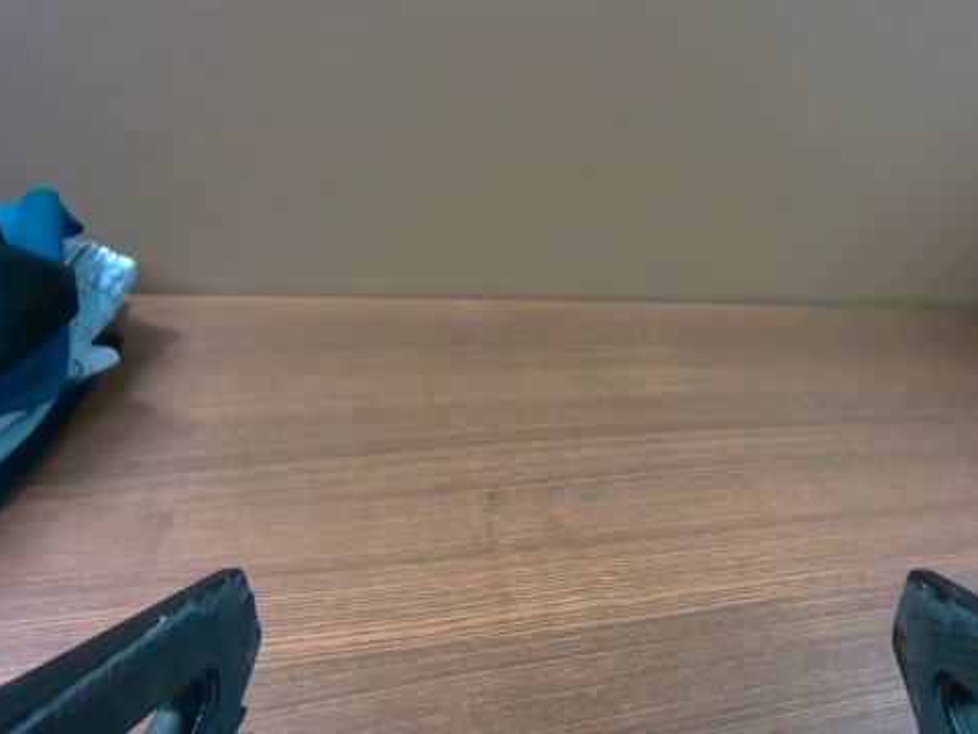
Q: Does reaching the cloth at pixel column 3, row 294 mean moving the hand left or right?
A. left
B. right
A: A
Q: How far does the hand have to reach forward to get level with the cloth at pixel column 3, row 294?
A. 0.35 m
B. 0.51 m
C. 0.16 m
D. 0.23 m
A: D
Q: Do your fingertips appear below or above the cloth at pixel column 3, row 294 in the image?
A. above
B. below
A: B
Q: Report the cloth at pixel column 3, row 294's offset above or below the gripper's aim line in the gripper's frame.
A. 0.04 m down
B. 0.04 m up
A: A
